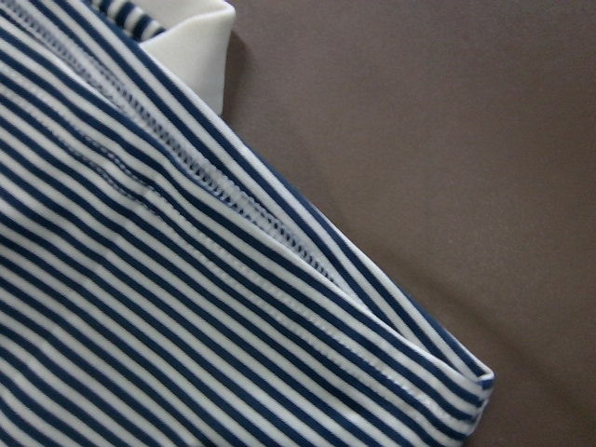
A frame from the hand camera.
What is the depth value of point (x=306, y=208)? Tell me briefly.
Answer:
Maybe 14.0 cm.
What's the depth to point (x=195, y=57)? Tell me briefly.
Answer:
Roughly 14.1 cm from the viewpoint.
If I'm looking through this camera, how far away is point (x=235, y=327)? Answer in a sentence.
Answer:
It's roughly 13.9 cm from the lens.
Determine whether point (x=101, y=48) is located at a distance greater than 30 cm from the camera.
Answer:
no
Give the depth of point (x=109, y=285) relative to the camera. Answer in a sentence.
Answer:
It's about 13.9 cm away.
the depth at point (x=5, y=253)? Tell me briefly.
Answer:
Around 13.7 cm.
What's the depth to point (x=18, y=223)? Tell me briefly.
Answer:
Somewhere near 13.5 cm.
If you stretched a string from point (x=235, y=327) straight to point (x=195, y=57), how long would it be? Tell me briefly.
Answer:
Straight line: 8.9 cm.
